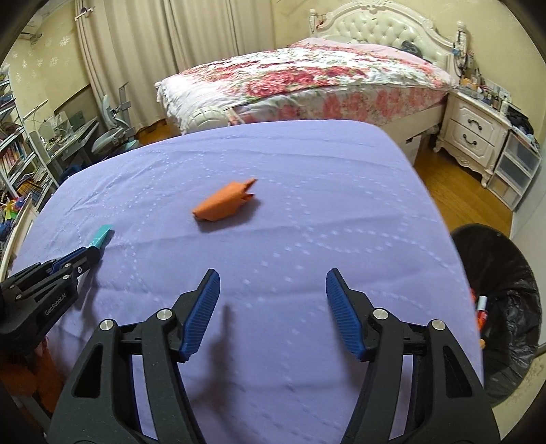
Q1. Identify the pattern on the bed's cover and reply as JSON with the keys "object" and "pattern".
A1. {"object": "bed cover", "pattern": "red and white floral"}

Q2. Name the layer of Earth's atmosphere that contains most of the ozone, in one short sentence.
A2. Most of the ozone is in the stratosphere.

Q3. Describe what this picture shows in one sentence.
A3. Black grippers reach over a tabletop with a small orange item and a small teal item on it, in a bedroom with a bed, a white bedside cabinet and a desk in the background.

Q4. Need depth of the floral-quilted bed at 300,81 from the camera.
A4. 0.495 m

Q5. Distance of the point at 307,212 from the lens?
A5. 0.168 m

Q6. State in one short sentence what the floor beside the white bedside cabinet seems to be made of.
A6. It seems to be made of wood or a wood-look laminate.

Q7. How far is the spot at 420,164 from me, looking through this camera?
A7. 1.156 m

